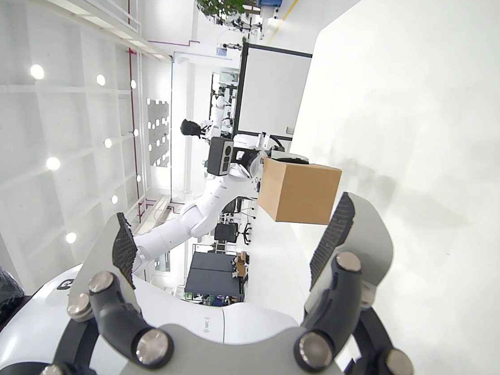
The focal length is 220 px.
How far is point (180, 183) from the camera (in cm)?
741.1
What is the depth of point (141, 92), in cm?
649.3
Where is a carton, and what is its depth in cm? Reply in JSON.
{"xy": [300, 192], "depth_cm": 29.5}
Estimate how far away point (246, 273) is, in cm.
527.4
